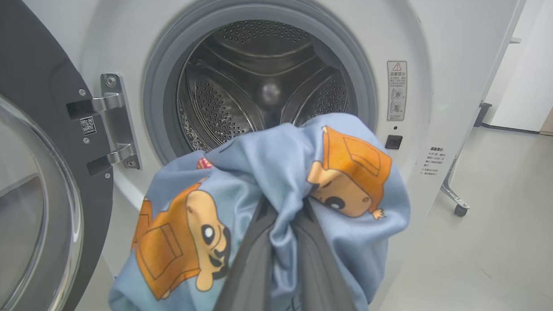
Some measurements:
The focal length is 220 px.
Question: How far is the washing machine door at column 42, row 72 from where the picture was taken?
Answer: 20 centimetres or so.

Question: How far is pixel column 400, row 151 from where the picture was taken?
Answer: 31 centimetres or so.

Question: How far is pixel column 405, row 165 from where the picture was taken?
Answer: 31 centimetres or so.

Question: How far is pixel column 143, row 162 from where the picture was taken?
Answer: 34 centimetres or so.

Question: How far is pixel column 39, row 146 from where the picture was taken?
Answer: 21 centimetres or so.

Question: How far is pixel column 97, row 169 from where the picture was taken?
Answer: 28 centimetres or so.

